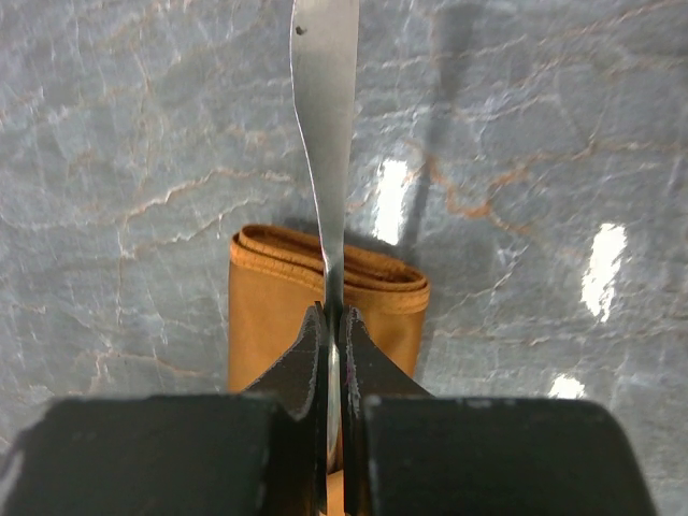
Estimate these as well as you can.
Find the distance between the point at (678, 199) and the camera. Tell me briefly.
It's roughly 13.3 cm from the lens.
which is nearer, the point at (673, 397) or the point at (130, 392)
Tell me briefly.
Closer: the point at (673, 397)
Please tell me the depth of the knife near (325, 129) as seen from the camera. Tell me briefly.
The camera is 13.4 cm from the knife near (325, 129).
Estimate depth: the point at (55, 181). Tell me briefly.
The point at (55, 181) sits about 23.7 cm away.
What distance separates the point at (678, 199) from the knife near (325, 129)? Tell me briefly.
approx 11.5 cm
